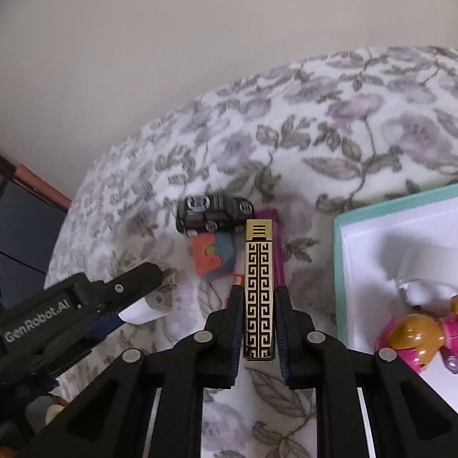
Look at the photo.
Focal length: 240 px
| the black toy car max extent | 3 in. |
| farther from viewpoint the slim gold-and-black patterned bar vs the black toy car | The black toy car. |
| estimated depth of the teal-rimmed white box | 6 in. |
